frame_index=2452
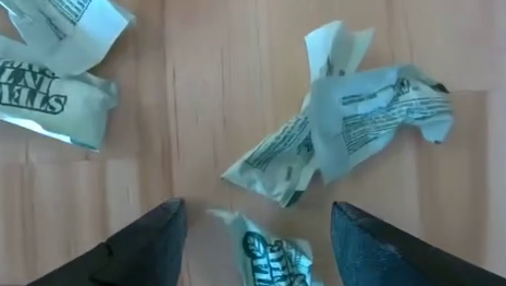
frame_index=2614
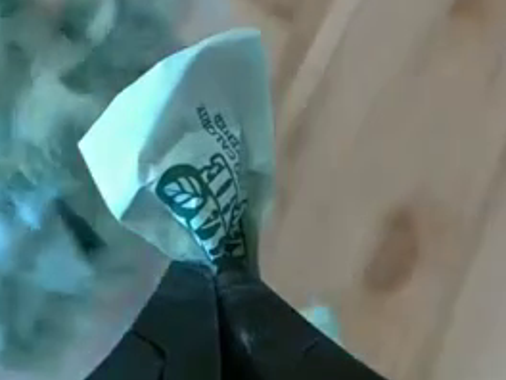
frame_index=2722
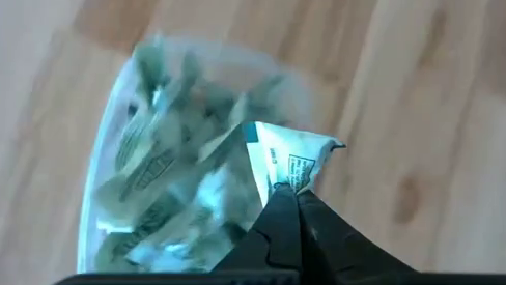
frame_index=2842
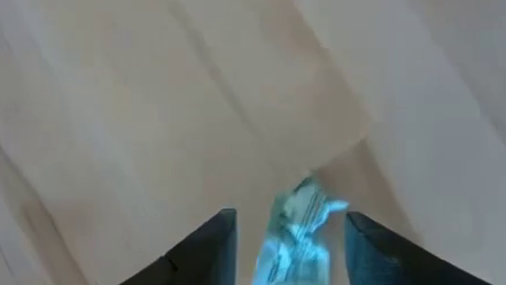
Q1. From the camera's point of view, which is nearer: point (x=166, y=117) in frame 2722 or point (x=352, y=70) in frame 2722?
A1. Point (x=166, y=117) in frame 2722 is nearer.

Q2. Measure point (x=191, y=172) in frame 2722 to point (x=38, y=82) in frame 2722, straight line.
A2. Roughly 10.6 centimeters in a straight line.

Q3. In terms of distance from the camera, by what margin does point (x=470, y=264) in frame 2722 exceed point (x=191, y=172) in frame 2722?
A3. 7.8 centimeters.

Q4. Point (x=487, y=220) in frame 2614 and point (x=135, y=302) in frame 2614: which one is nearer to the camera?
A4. point (x=135, y=302) in frame 2614

